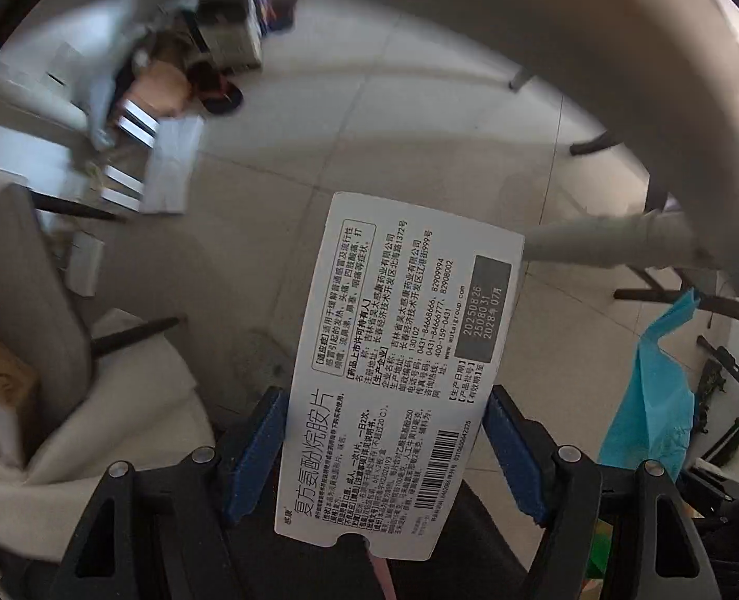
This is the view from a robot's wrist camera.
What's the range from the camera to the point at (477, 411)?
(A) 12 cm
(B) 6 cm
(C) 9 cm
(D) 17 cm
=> (A)
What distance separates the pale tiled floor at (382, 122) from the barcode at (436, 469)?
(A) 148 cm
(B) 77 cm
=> (B)
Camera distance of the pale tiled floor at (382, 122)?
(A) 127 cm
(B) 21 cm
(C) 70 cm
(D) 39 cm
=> (C)
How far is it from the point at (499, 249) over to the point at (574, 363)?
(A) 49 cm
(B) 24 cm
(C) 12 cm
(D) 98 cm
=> (D)
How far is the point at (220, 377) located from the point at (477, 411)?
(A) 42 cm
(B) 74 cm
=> (B)
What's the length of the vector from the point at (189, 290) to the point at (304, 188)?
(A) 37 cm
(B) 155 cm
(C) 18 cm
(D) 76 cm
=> (A)
